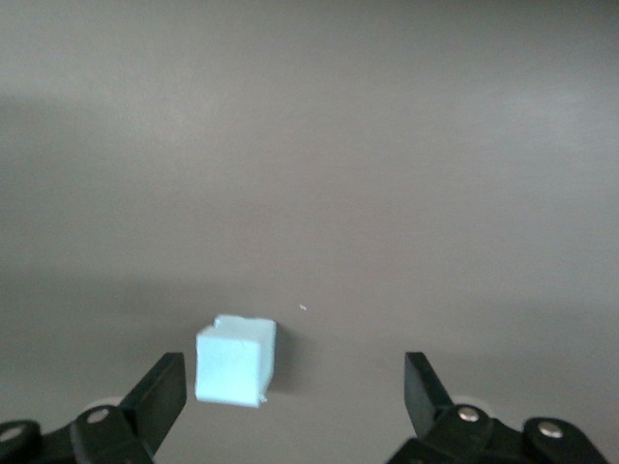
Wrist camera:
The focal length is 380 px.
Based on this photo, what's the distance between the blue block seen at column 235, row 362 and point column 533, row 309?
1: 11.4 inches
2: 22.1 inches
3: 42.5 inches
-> 1: 11.4 inches
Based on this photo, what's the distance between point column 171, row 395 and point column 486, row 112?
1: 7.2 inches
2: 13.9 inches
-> 2: 13.9 inches
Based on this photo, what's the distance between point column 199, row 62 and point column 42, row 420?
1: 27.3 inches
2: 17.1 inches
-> 2: 17.1 inches
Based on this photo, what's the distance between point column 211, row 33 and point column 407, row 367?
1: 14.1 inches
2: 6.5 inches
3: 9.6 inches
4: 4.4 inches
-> 1: 14.1 inches
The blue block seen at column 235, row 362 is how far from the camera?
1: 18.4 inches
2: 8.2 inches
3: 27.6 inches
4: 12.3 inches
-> 4: 12.3 inches
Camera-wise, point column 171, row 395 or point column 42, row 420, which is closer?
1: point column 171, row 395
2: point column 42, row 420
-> 1: point column 171, row 395
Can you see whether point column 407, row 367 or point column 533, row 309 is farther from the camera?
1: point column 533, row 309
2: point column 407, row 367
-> 1: point column 533, row 309
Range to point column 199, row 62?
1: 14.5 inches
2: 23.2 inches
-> 1: 14.5 inches
